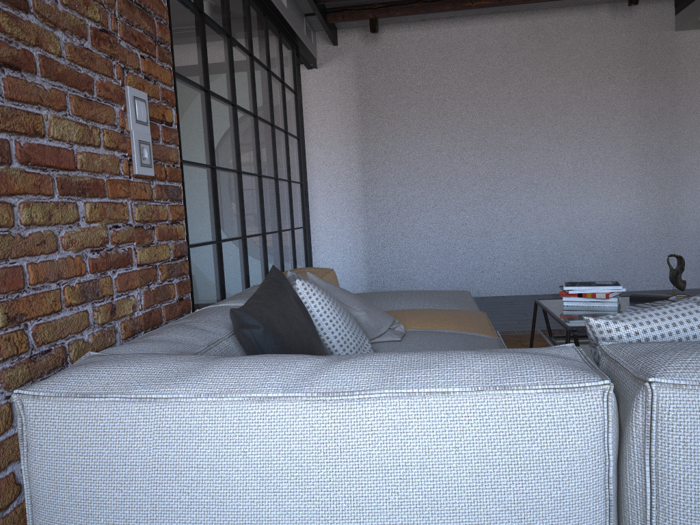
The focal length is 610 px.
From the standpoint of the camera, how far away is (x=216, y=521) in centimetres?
100

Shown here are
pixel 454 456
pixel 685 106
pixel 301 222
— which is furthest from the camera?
pixel 685 106

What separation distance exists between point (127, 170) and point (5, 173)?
52cm

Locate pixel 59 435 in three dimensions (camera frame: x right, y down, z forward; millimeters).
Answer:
(-504, 292, 1050)

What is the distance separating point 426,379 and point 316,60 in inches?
217

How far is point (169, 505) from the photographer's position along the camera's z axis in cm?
101

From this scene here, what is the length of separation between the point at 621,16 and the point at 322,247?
358 centimetres

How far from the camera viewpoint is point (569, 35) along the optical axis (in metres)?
5.74

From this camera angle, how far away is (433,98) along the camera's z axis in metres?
5.96

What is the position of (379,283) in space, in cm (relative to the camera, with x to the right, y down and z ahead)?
(30, 17, 621)

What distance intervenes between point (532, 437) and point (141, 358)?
72 cm

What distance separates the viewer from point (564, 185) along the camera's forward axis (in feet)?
19.3

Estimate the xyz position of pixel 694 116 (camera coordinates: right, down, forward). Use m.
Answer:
(3.23, -1.40, 5.67)

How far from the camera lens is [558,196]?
590 cm

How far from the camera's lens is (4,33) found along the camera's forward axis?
127cm

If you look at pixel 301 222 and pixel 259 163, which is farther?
pixel 301 222

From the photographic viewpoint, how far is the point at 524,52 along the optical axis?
5.81 meters

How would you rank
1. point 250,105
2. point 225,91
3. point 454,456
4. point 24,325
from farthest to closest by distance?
point 250,105 > point 225,91 > point 24,325 > point 454,456

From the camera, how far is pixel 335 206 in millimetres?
6187

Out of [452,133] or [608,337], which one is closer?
[608,337]

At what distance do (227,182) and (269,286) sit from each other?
62.2 inches

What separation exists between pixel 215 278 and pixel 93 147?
57.9 inches
